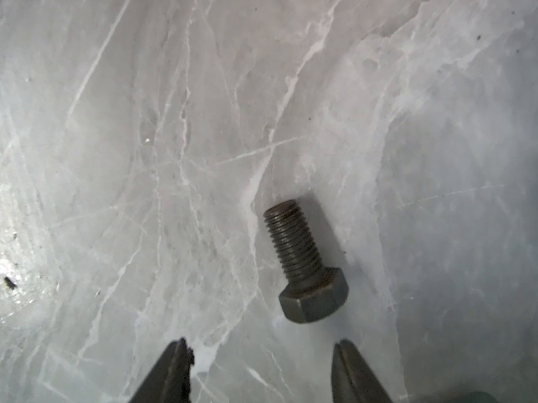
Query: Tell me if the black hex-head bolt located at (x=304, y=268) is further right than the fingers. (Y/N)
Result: Y
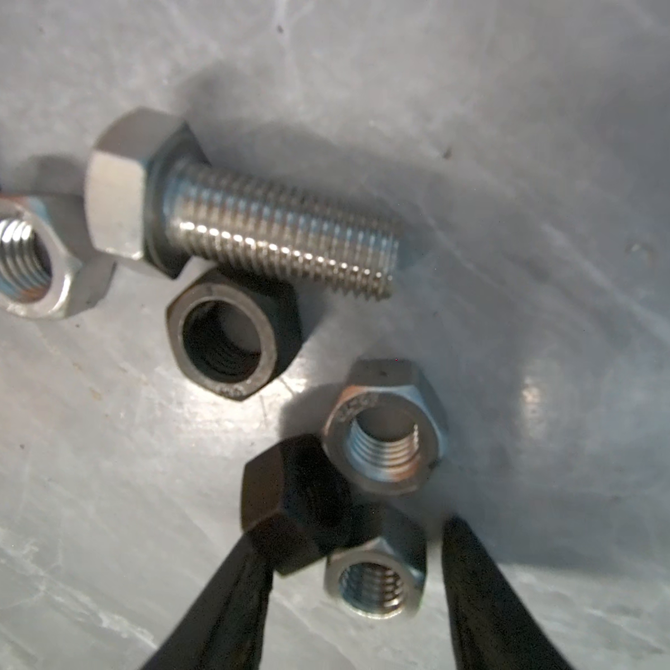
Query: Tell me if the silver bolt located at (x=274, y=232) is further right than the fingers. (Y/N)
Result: N
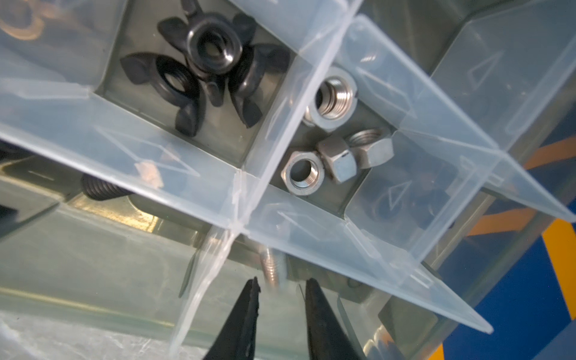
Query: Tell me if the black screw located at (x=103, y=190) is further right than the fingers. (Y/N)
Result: N
